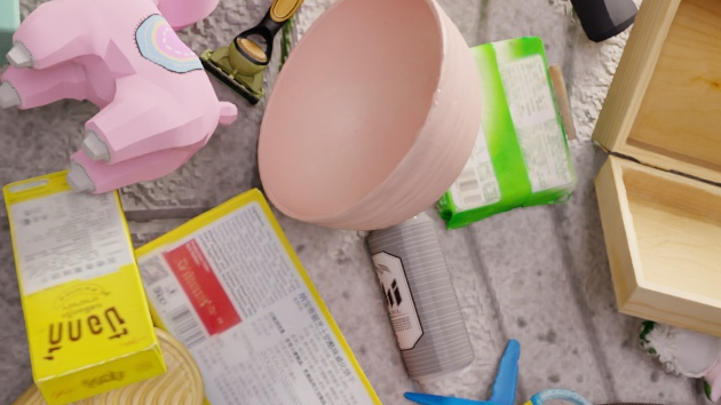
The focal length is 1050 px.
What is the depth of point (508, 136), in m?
0.669
